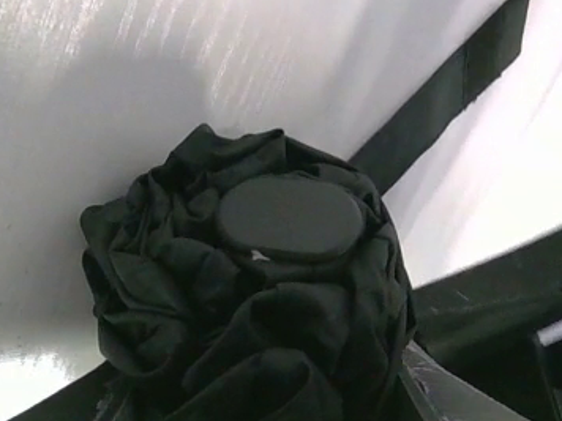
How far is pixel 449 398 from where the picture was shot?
92mm

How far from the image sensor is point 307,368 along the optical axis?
8.9 centimetres

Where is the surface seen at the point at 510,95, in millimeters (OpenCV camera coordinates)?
(88, -44, 241)

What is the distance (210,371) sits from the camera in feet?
0.299

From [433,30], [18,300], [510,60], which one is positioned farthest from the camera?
[510,60]

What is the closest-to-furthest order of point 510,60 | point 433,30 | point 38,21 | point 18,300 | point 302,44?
point 38,21, point 18,300, point 302,44, point 433,30, point 510,60

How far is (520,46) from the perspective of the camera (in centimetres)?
22.4

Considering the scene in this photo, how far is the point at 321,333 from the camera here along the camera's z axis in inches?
3.66

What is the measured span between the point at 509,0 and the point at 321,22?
0.302 ft

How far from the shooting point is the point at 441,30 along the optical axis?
0.175 metres

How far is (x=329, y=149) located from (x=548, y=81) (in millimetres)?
147

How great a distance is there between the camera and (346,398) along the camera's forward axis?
0.096m

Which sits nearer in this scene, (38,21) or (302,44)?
(38,21)

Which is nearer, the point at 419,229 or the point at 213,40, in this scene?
the point at 213,40

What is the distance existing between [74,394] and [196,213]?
0.034 metres

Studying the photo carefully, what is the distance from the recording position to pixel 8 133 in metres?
0.094

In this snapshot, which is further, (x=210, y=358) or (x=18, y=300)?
(x=18, y=300)

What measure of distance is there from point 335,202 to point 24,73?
51 millimetres

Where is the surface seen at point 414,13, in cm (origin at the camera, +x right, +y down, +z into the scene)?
(3.4, -5.0, 16.1)

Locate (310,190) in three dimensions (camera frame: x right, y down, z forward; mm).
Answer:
(5, -3, 102)

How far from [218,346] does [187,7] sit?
57 mm

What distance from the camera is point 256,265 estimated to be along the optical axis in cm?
9.5
